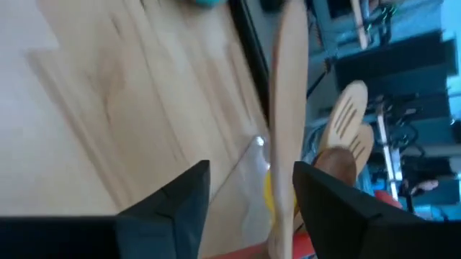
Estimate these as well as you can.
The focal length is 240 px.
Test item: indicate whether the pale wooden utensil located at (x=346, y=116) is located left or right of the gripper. Right
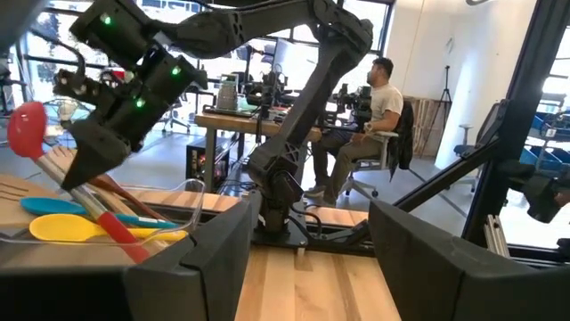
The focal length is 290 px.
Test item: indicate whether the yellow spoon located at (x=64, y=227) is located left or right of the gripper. Left
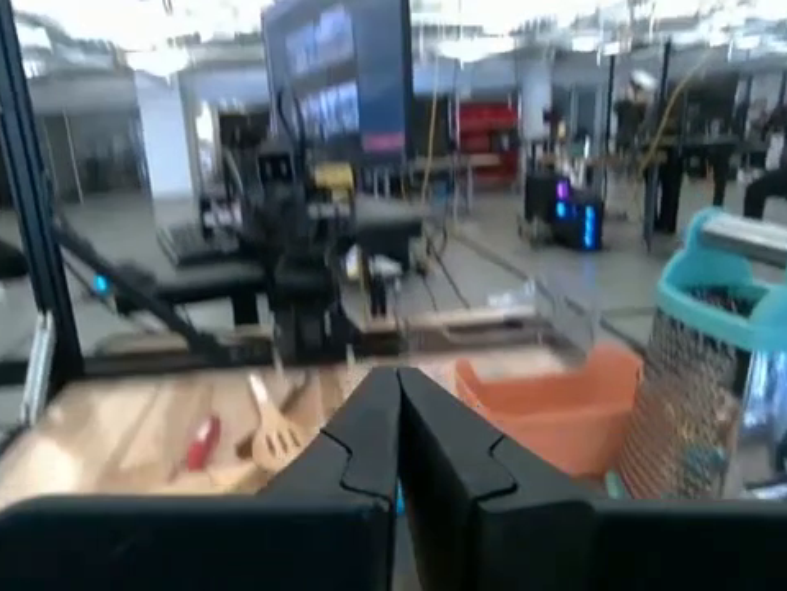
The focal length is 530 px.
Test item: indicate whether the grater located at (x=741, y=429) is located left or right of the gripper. Right
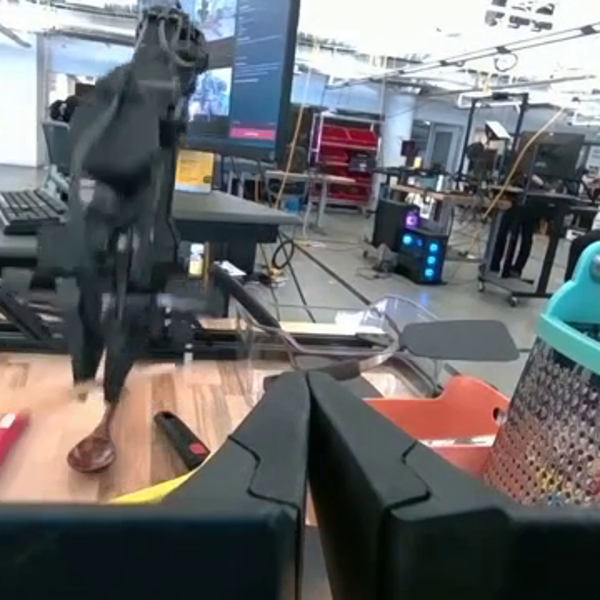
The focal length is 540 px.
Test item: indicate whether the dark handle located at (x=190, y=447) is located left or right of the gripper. Left
